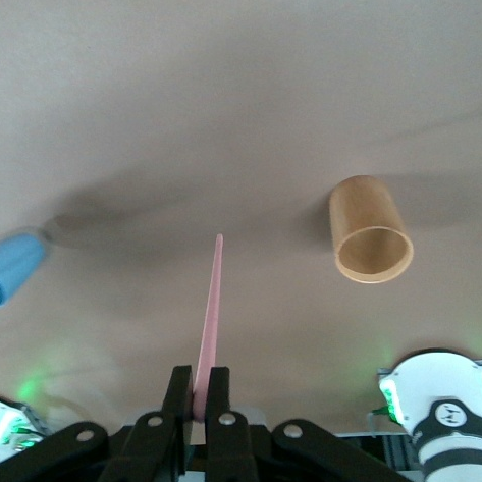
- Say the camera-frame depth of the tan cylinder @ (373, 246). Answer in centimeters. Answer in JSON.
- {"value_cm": 49.4}
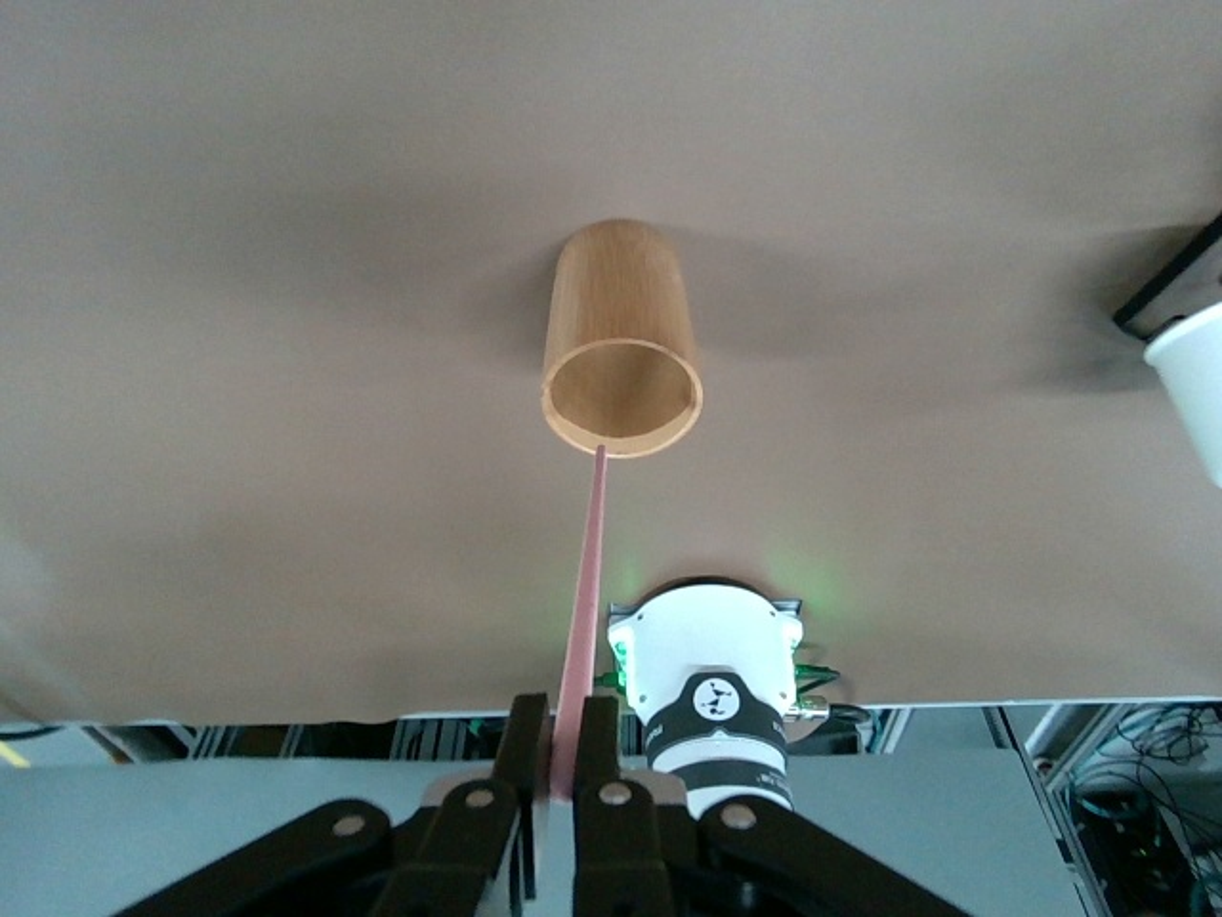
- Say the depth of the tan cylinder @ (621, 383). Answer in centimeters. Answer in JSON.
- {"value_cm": 43.6}
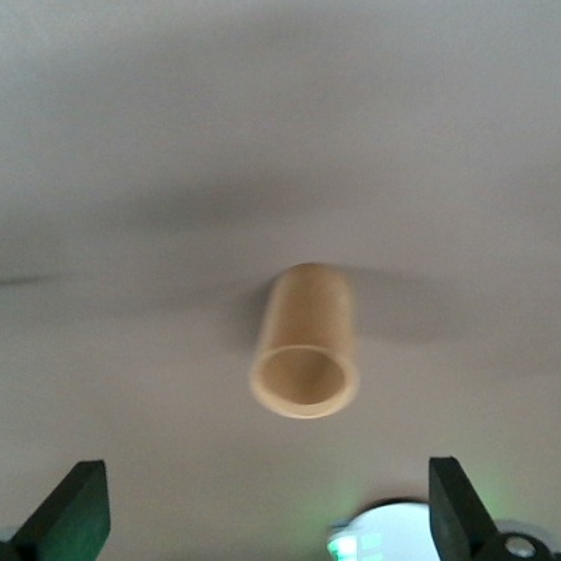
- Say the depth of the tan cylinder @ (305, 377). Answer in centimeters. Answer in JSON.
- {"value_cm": 49.2}
